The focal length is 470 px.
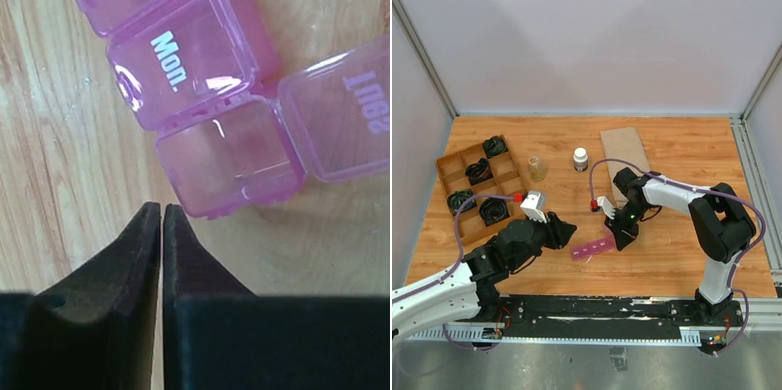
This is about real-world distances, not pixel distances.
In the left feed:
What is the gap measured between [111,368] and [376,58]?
90 mm

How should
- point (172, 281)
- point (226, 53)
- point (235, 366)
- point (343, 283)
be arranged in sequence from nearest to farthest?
point (235, 366) → point (172, 281) → point (226, 53) → point (343, 283)

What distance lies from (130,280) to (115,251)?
1.7cm

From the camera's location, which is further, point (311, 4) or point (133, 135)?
point (133, 135)

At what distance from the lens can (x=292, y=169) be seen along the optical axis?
11.7cm

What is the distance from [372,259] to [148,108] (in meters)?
0.079

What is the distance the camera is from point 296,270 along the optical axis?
0.512 feet

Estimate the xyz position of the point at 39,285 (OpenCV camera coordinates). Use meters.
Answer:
(-0.076, 0.044, 0.231)

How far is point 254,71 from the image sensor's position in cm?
11.1

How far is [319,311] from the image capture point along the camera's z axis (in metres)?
0.034

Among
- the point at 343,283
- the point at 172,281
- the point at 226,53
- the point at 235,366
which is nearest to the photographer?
the point at 235,366

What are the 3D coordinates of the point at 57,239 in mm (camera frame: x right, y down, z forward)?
(-61, 20, 209)

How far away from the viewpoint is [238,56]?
4.35 inches

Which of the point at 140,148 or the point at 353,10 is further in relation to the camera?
the point at 140,148

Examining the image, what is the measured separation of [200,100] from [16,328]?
0.094m

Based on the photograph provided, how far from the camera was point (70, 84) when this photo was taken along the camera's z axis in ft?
0.552

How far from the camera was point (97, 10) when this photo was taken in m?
0.123

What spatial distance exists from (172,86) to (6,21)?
8.9 centimetres

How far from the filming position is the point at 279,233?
15.3 centimetres

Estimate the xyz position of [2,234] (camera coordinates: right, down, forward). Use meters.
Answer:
(-0.093, 0.019, 0.228)

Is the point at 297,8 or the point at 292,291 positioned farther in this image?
the point at 292,291

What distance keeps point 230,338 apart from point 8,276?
0.231 m

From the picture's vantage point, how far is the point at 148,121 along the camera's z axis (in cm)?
13.1
